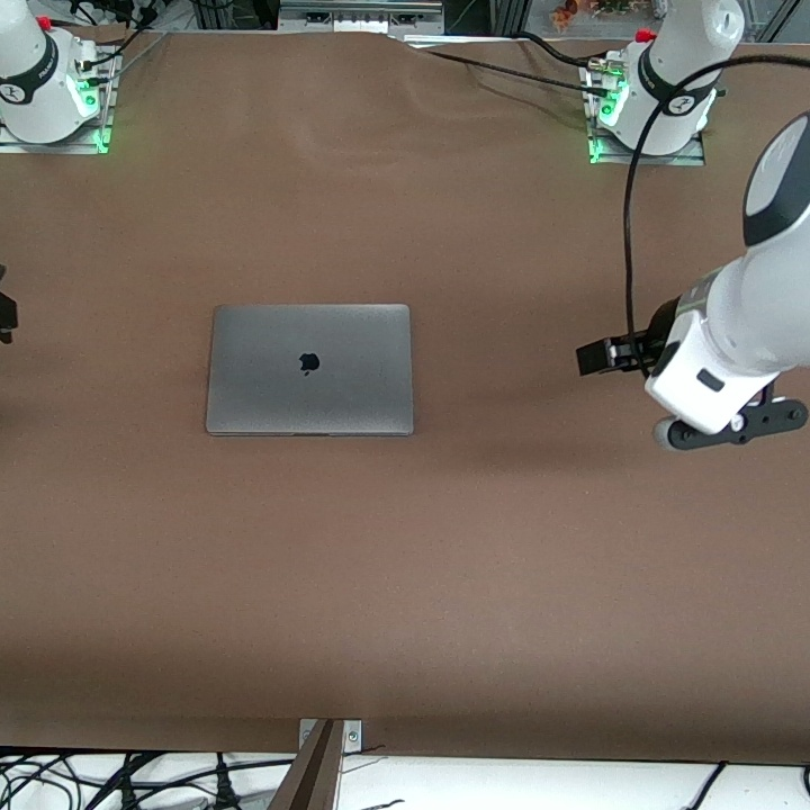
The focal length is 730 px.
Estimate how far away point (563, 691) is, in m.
0.980
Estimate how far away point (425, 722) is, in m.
0.966
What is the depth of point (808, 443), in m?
1.087
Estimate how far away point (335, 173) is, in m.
1.220
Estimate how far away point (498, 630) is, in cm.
100.1
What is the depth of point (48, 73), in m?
1.164
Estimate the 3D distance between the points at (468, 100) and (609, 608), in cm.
86.3
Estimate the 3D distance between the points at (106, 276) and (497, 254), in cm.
63.4
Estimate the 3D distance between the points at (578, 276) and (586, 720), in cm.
65.9
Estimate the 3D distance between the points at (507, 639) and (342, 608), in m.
0.229
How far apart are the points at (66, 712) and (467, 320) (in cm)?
79.9
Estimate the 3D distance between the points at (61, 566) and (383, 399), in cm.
51.5
